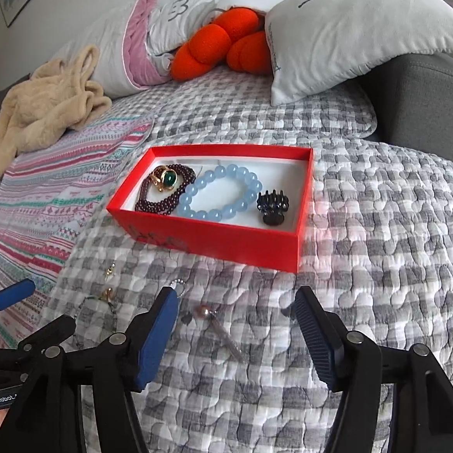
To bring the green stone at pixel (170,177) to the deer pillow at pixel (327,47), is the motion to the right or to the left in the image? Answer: Right
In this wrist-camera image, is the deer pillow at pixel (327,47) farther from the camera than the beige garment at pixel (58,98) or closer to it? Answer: Closer
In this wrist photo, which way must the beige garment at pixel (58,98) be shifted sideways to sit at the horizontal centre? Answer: Right
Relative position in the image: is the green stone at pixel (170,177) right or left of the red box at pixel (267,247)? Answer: Left
